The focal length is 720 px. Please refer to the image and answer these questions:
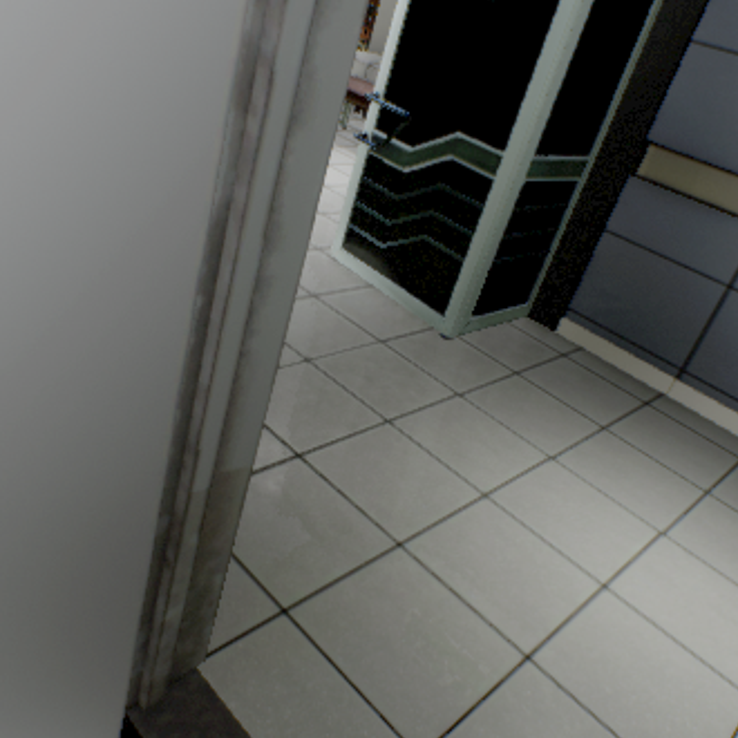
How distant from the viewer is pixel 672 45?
141 inches

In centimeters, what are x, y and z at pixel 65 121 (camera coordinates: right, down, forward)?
(-35, -28, 79)

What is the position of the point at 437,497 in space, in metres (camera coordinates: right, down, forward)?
(0.23, 0.46, 2.59)

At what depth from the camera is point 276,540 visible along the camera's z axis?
7.14 ft

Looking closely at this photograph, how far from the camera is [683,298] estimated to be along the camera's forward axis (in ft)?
12.5

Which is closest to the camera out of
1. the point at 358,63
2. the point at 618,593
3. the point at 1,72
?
the point at 1,72

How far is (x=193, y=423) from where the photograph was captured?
124cm

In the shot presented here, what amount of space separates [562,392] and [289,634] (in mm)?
2156

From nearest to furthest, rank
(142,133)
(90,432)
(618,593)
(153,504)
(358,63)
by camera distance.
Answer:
1. (142,133)
2. (90,432)
3. (153,504)
4. (618,593)
5. (358,63)

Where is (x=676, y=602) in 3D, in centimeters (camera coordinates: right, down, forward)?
(102, 78, 247)

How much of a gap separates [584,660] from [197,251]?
1.75m

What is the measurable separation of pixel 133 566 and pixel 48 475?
284 millimetres

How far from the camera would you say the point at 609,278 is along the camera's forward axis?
13.2ft

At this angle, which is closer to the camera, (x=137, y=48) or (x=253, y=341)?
(x=137, y=48)

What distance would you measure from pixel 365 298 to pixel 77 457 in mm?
2971

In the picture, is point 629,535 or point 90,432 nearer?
point 90,432

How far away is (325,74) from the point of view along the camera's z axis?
1.06 m

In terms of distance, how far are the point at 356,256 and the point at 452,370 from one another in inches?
42.6

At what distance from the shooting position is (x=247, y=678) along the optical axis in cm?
175

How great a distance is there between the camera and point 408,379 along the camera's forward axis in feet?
10.8

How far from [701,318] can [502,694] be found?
99.4 inches

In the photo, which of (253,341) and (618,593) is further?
(618,593)

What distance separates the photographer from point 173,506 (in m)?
1.33
